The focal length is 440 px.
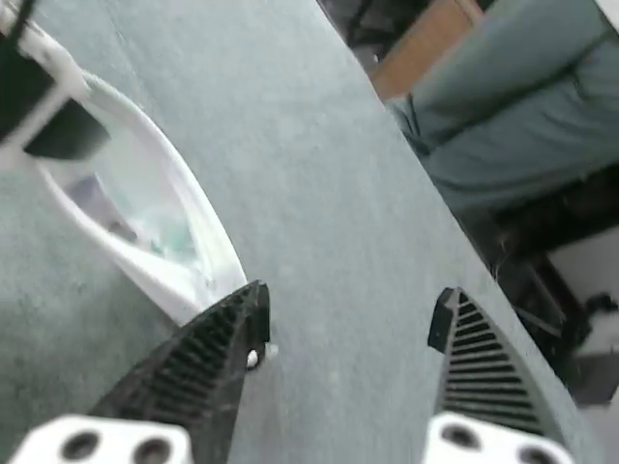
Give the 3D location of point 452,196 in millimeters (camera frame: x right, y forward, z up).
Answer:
(303, 897, 61)

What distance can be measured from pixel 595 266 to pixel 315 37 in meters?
1.40

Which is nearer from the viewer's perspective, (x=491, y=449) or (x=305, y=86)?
(x=491, y=449)

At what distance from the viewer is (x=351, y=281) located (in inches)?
17.10

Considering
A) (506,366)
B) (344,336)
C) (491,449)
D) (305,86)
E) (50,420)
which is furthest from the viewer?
(305,86)

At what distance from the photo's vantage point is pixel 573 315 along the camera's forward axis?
1490 millimetres

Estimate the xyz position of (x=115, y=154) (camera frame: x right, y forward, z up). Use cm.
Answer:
(-8.6, 20.2, 3.3)

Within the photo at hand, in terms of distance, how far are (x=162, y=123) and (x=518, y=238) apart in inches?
61.34

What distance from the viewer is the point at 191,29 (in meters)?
0.48

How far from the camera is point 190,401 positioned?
91 mm

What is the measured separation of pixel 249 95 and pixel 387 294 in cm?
25.8

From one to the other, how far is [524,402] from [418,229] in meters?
0.43

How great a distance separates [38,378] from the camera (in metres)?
0.29

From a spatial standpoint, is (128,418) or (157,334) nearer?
(128,418)

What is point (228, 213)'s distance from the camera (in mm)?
407

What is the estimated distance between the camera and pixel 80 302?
0.32 m

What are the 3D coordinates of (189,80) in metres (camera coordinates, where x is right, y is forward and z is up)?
(-0.117, 0.450, 0.149)

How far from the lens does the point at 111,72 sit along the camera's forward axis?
41.5 cm

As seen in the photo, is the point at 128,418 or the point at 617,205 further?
the point at 617,205

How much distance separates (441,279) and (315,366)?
0.618ft

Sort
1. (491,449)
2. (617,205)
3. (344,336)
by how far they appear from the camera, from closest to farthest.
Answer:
(491,449), (344,336), (617,205)

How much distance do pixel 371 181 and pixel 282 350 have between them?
0.742ft

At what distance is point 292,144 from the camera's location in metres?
0.48
